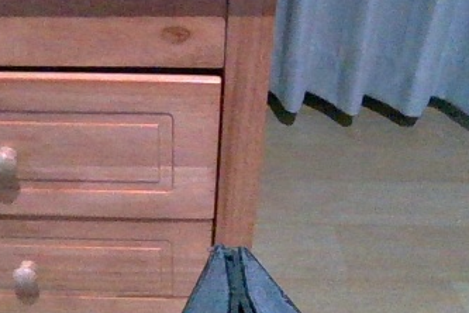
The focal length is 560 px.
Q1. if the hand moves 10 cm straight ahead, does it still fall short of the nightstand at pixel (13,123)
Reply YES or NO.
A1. YES

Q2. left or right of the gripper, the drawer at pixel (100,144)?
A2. left

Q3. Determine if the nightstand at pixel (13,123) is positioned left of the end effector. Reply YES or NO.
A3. YES

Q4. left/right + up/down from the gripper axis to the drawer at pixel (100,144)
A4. left by 8.1 cm, then down by 18.5 cm

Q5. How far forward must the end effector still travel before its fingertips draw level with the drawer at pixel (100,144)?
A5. around 35.8 cm

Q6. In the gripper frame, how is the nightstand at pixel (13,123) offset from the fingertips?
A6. left by 15.7 cm, then down by 16.5 cm, then forward by 36.1 cm

